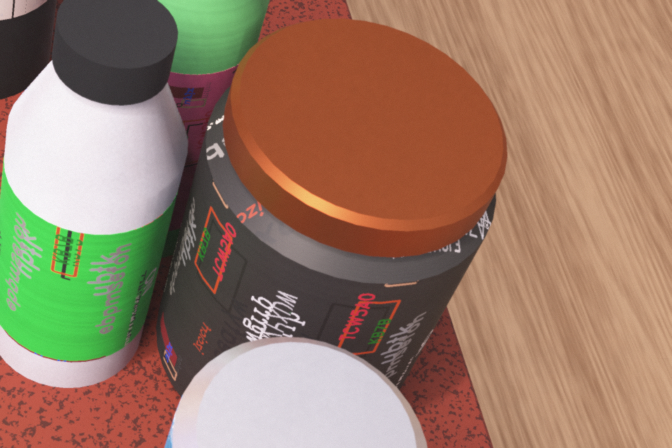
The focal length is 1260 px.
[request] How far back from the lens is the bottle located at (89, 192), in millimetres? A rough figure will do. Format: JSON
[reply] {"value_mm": 326}
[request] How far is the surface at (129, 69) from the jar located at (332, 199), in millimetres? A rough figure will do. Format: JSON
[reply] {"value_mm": 59}
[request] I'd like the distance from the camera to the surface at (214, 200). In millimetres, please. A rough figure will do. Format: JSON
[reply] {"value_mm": 338}
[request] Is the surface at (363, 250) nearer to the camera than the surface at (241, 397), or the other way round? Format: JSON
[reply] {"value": "surface at (241, 397)"}
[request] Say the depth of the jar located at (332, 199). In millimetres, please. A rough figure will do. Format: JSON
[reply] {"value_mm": 316}
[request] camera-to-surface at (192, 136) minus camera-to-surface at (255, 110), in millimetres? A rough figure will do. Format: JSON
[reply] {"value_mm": 63}
